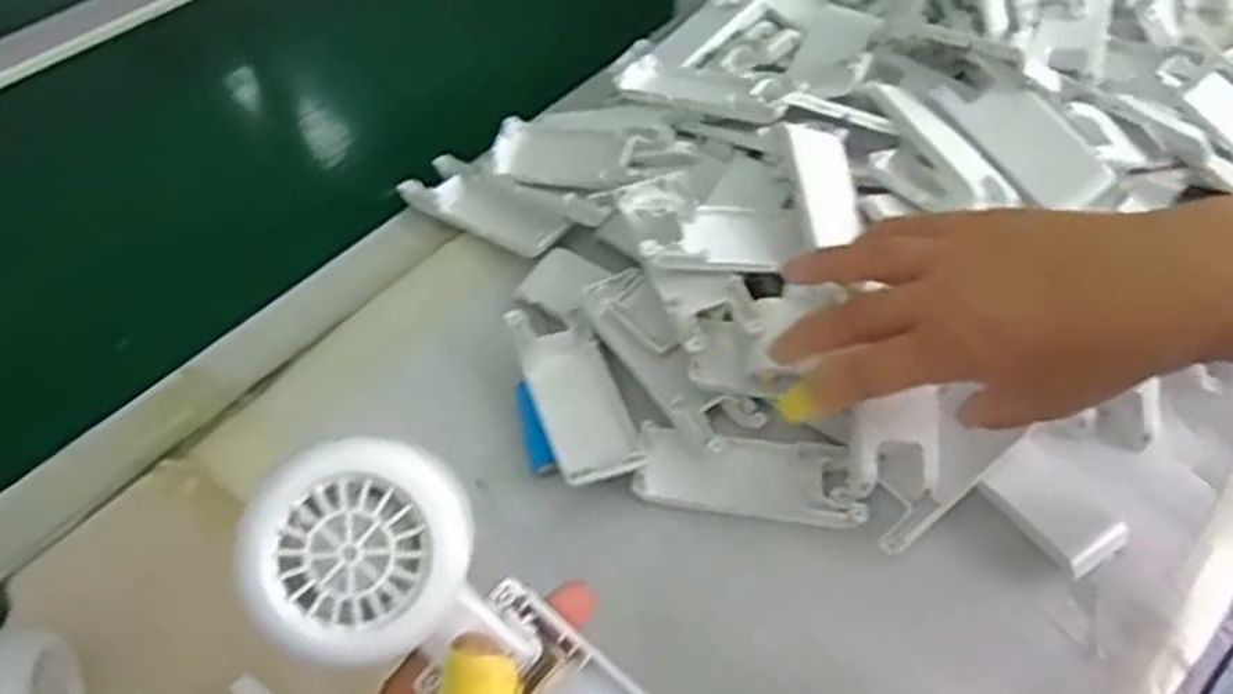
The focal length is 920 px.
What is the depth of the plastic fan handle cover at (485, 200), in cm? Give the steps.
Edge pixels: (403, 181), (551, 246)
Actual span ~ 9.3 cm
Apparent span = sqrt((551 - 403)**2 + (246 - 181)**2) = 162 px
Distance = focal length * actual span / apparent span = 920 * 9.3 / 162 = 52.8 cm
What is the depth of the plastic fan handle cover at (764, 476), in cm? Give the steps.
Edge pixels: (632, 478), (867, 508)
Actual span ~ 11.2 cm
Apparent span = sqrt((867 - 632)**2 + (508 - 478)**2) = 237 px
Distance = focal length * actual span / apparent span = 920 * 11.2 / 237 = 43.5 cm
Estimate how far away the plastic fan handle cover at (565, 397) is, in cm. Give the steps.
Edge pixels: (519, 309), (588, 484)
Actual span ~ 9.0 cm
Apparent span = sqrt((588 - 519)**2 + (484 - 309)**2) = 188 px
Distance = focal length * actual span / apparent span = 920 * 9.0 / 188 = 44.0 cm
